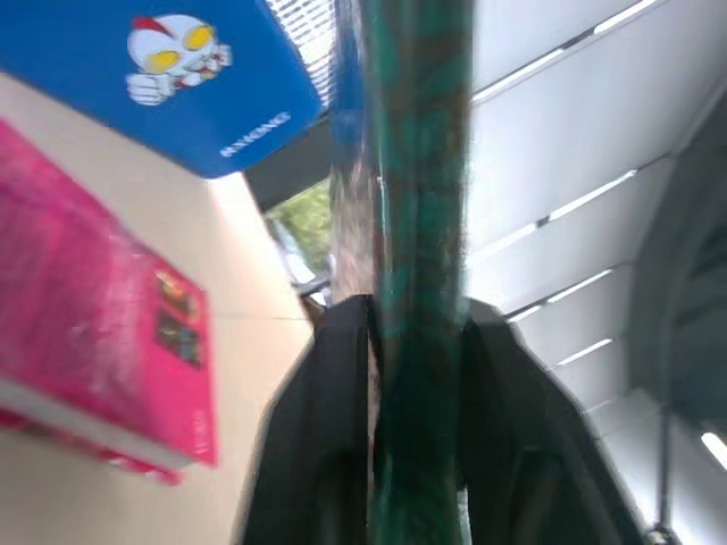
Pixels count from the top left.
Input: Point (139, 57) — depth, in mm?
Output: Approximately 316 mm.
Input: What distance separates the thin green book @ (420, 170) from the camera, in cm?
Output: Approximately 6.4 cm.
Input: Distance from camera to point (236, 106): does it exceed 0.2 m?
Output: Yes.
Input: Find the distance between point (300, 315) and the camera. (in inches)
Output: Approximately 26.1 in.
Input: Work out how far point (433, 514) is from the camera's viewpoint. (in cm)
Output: Approximately 7.3 cm.
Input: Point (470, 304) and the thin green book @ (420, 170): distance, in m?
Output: Approximately 0.030 m.
